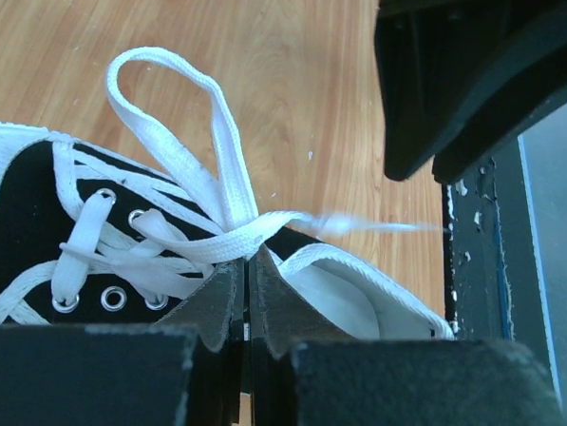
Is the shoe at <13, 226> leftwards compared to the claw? yes
